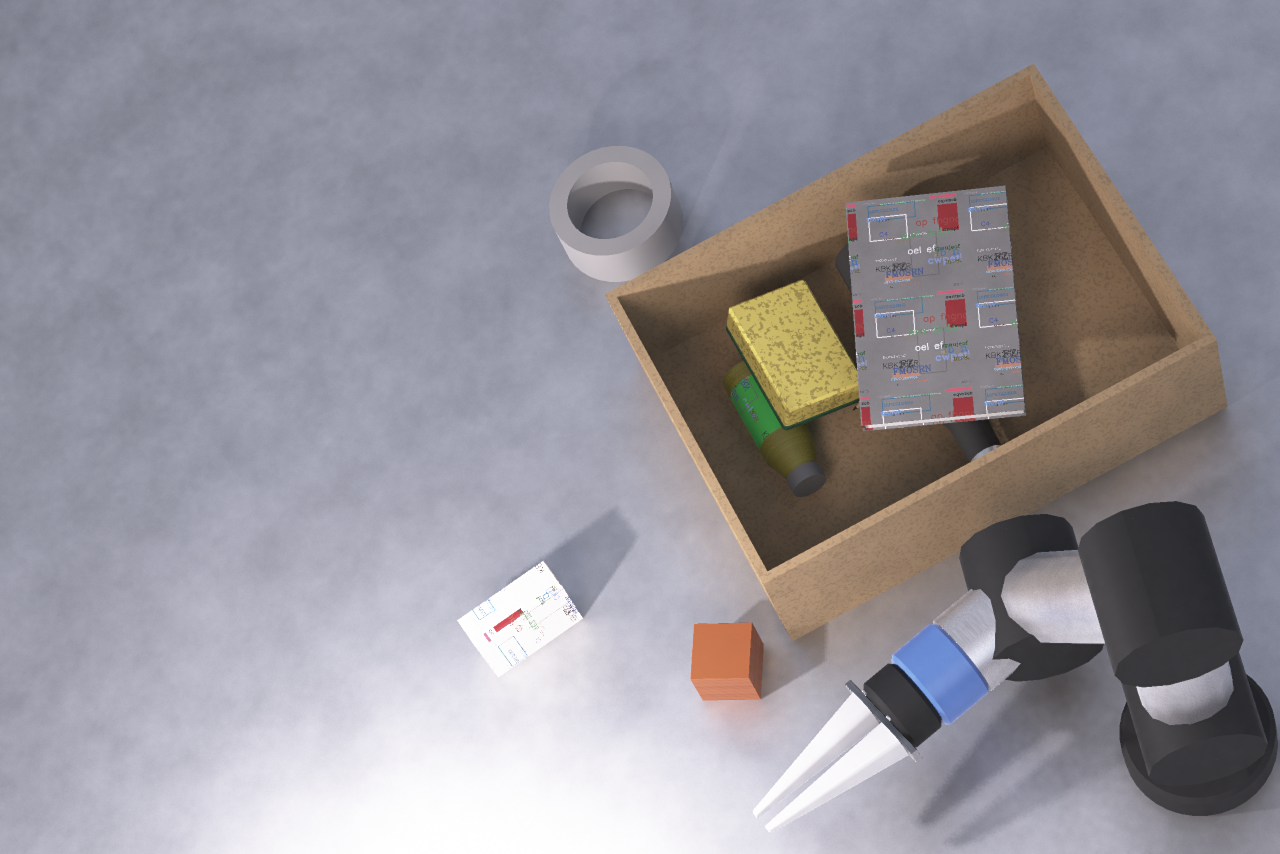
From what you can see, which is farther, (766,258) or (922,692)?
(766,258)

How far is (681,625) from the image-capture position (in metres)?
2.665

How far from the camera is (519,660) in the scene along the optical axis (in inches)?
105.56

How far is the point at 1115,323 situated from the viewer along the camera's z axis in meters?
2.689

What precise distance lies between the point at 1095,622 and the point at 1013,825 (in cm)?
29.1

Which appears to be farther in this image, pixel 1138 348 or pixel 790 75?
pixel 790 75

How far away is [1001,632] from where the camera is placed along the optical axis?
2458mm

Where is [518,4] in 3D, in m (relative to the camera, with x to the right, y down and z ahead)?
(-0.111, -0.385, 2.971)

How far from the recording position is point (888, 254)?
263.9cm

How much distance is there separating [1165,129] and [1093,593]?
63.8 centimetres

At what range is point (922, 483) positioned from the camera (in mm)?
2667

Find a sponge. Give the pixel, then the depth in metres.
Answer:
[793,354], 2.666 metres

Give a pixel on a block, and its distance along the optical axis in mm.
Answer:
[727, 661], 2590 mm

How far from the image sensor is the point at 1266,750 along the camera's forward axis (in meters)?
2.470

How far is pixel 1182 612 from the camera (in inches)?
86.49

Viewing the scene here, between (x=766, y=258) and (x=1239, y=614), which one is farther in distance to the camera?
(x=766, y=258)

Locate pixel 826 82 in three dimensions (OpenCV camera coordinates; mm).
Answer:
(163, -302, 2858)

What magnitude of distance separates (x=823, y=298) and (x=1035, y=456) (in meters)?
0.288

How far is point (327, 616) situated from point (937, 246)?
59.9cm
